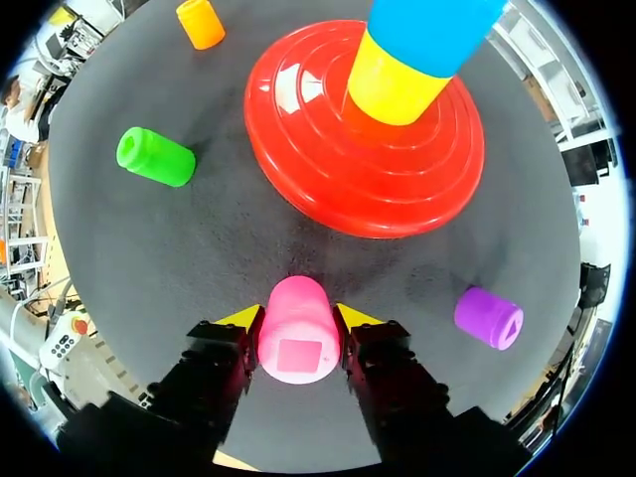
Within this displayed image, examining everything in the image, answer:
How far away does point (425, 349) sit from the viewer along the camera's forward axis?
12.0cm

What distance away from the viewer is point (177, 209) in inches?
4.89

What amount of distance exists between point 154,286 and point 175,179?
84mm

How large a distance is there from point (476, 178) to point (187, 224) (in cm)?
19.1

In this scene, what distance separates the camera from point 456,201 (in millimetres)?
97

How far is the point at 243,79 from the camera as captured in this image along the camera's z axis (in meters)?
0.120

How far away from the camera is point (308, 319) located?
7.4cm

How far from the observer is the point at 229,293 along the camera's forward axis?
12.5 cm

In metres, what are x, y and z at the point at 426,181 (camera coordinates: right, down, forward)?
(0.064, -0.027, 0.097)

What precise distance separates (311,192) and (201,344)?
81 mm

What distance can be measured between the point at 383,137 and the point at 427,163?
29 millimetres

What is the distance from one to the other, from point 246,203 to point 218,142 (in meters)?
0.048

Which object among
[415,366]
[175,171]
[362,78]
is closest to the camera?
[415,366]

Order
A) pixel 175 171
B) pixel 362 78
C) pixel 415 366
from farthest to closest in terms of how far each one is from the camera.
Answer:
pixel 175 171 → pixel 362 78 → pixel 415 366

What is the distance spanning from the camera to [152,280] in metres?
0.126

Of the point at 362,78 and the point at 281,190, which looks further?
the point at 281,190

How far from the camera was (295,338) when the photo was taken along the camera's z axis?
0.070m

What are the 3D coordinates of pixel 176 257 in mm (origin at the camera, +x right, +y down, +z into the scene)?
(-90, 18, 125)

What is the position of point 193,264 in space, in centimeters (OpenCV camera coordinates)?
(-7.5, 2.2, 12.5)

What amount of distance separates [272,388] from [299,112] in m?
0.184

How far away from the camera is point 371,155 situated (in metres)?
0.097

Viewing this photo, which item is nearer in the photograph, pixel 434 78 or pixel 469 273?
pixel 434 78
